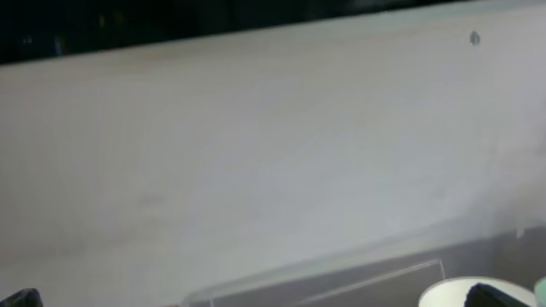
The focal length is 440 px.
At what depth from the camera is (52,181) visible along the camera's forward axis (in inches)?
23.38

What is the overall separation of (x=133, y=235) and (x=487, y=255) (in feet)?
1.528

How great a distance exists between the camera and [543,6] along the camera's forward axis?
695mm

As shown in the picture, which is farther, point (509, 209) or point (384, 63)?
point (509, 209)

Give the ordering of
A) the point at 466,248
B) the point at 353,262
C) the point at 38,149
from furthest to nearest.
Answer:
1. the point at 38,149
2. the point at 466,248
3. the point at 353,262

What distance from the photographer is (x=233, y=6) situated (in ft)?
1.992

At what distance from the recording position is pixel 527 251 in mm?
487

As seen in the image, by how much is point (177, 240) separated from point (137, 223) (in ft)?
0.210

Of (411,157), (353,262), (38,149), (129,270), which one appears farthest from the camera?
(411,157)

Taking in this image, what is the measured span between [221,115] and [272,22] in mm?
152

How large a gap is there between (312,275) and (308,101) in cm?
28.8

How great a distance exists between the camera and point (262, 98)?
24.90 inches

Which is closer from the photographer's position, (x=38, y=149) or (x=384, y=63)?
(x=38, y=149)

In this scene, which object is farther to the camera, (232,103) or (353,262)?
(232,103)

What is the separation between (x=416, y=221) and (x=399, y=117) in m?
0.175

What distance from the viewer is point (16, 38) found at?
0.560 meters

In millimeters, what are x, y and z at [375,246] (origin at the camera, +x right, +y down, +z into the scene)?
(165, 149, 705)

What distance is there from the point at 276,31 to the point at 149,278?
0.407m

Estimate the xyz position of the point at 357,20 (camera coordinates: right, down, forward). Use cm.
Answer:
(12.4, -19.5, 64.3)

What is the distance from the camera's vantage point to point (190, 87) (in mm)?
611

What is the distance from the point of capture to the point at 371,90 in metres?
0.662

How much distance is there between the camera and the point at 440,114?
0.690 metres

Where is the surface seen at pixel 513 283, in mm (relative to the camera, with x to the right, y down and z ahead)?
(278, 150, 507)
